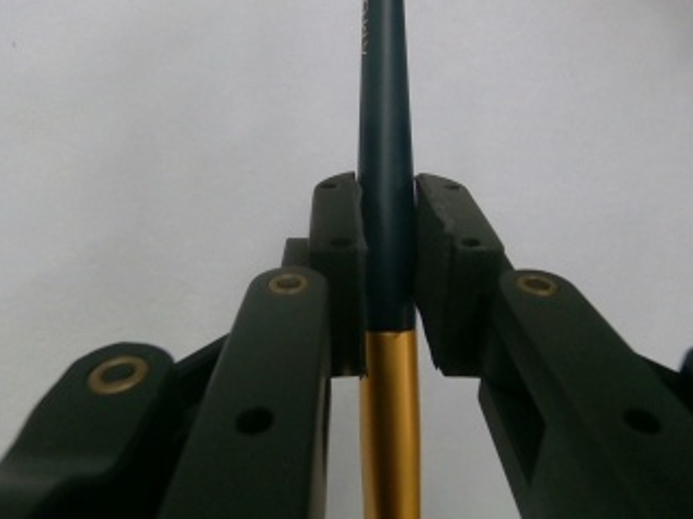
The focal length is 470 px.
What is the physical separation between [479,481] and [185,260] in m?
0.141

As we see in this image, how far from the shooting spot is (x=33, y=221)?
17.7 centimetres

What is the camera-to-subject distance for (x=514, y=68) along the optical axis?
0.223 meters

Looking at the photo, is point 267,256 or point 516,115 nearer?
point 267,256

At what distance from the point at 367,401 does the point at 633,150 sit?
0.659ft

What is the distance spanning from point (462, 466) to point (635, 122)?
0.602ft

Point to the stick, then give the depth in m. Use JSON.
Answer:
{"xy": [388, 217], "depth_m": 0.101}

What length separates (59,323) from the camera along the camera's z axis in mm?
171

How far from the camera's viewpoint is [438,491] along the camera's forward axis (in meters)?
0.175

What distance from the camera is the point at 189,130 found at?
0.193 metres

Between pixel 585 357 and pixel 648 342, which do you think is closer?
pixel 585 357

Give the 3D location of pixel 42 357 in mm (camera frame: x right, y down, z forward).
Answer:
(-107, 35, 167)

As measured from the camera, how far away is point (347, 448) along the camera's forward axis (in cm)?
17.5

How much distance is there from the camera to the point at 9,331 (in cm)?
16.8

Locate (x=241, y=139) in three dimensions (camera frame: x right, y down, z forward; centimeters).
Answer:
(-4.3, -5.0, 19.6)

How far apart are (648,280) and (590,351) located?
7.10 inches

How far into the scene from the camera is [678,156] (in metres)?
0.226

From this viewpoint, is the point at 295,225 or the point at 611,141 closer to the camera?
the point at 295,225
